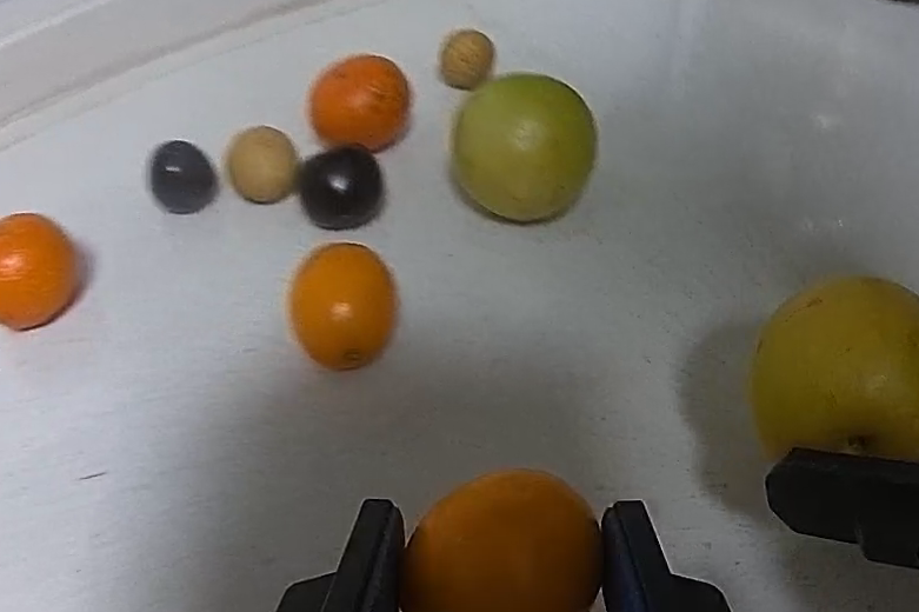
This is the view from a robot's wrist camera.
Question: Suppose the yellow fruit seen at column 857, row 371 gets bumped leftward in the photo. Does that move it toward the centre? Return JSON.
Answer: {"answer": "yes"}

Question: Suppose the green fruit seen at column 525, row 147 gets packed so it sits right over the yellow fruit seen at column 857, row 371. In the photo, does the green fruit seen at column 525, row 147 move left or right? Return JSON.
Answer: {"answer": "right"}

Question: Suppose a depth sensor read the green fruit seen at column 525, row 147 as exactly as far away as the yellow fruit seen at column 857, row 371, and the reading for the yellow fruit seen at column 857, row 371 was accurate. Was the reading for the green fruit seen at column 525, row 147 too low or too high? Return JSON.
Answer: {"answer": "too low"}

